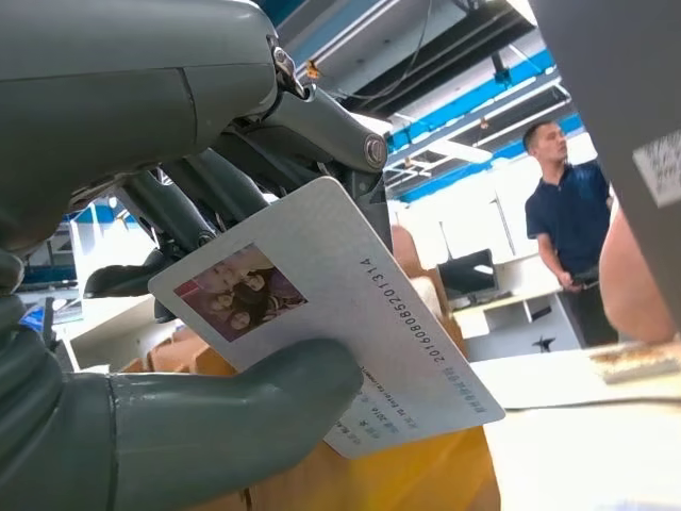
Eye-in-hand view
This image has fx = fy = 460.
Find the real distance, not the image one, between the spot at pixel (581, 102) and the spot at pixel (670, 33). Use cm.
3.8 centimeters or so.
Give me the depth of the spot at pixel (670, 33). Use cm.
Roughly 17.3 centimeters.
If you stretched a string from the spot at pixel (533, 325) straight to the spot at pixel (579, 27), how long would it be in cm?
About 241.2 centimeters, straight-line.
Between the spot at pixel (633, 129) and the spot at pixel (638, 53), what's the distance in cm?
That's roughly 3.0 centimeters.
